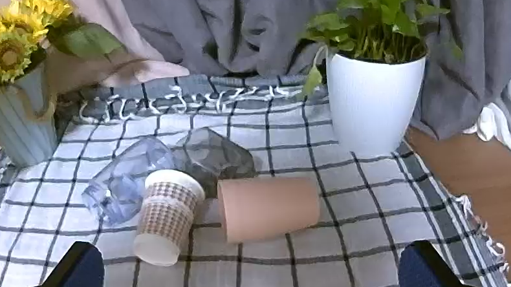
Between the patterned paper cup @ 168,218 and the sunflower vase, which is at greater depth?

sunflower vase

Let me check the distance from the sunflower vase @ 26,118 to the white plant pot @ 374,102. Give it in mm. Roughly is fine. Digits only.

504

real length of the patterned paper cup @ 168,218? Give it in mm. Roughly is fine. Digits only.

110

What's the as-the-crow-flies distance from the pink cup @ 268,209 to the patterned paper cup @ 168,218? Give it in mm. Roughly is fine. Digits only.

107

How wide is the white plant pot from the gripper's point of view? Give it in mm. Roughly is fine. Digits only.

119

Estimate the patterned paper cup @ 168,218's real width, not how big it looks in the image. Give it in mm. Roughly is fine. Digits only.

60

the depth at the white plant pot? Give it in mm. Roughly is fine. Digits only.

496

